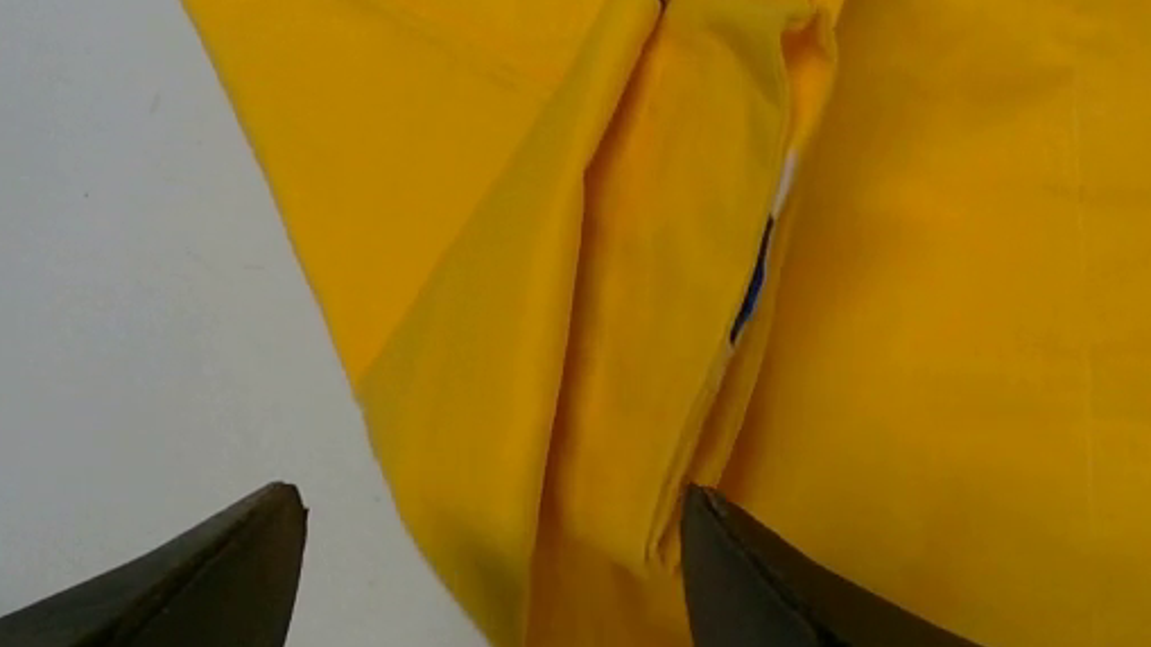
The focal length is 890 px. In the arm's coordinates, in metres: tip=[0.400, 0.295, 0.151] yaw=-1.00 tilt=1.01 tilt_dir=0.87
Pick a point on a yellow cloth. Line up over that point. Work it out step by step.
Yellow cloth: at (987, 157)
Spot straight below the gripper: (601, 495)
Gap right in the image: about 0.082 m
Gap up in the image: about 0.090 m
Image right, in the arm's axes = (cos(yaw), sin(yaw)) = (cos(-1.00), sin(-1.00)) = (0.540, -0.841)
Image up, in the arm's axes = (-sin(yaw), cos(yaw)) = (0.841, 0.540)
Move = gap right * image right + gap up * image up = 0.082 * (0.540, -0.841) + 0.090 * (0.841, 0.540) = (0.120, -0.020) m
New position = tip + move = (0.400, 0.295) + (0.120, -0.020) = (0.520, 0.275) m
Length of the move = sqrt(0.120^2 + (-0.020)^2) = 0.122 m
Already lined up (within 0.02 m)? 0.122 >= 0.02, so no
